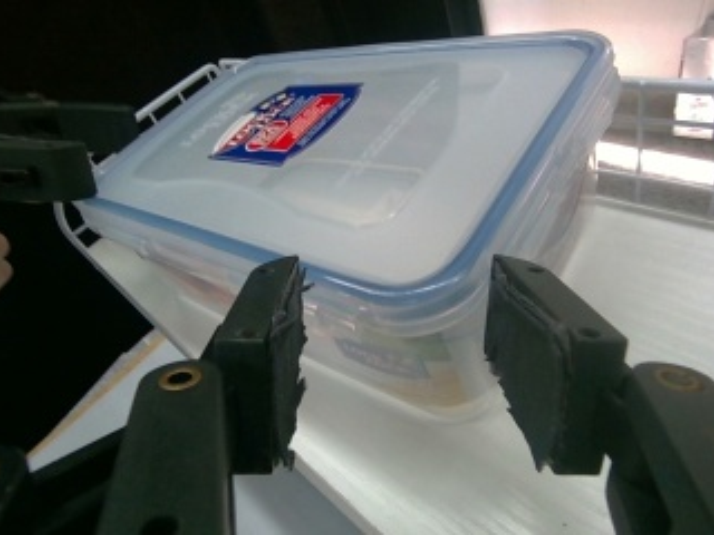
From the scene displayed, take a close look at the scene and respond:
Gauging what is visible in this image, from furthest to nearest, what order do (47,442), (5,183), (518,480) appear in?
(47,442), (518,480), (5,183)

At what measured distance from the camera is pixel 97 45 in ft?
3.432

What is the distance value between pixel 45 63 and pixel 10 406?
809 millimetres

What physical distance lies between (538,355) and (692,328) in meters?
0.350

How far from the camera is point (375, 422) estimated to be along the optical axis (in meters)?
0.370

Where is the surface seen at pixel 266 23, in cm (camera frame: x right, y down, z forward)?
(-24.2, -65.6, 129.4)

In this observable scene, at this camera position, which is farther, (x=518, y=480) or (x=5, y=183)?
(x=518, y=480)

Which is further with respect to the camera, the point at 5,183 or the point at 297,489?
the point at 297,489

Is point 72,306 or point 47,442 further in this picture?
point 72,306

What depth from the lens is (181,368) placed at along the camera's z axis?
0.071 meters

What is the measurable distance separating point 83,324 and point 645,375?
4.520 feet

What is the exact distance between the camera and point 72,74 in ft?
3.399

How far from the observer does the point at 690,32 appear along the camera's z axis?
1.267 m

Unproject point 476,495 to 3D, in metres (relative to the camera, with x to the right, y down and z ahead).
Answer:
(0.076, 0.146, 0.310)

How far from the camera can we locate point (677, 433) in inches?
2.27

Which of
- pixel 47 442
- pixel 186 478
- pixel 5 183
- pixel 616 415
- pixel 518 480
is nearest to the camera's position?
pixel 186 478

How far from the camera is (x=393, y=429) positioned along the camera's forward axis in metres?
0.362

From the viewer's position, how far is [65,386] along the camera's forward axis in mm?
1248

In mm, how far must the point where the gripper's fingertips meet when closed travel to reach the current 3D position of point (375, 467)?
270

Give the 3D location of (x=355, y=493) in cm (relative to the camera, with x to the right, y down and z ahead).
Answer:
(-0.1, 15.8, 33.8)

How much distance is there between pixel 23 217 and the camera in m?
1.048

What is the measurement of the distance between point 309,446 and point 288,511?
48mm

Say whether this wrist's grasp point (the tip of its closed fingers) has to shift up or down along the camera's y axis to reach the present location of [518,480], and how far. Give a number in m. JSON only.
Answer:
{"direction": "down", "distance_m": 0.129}

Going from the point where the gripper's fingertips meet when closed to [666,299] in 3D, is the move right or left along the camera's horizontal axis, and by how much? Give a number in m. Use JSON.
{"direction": "right", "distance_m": 0.233}

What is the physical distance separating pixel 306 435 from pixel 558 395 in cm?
33.8

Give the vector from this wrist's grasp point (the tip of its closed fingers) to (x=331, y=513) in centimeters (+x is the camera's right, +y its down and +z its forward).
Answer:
(-2.7, 17.2, 23.7)

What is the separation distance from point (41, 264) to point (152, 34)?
592 millimetres
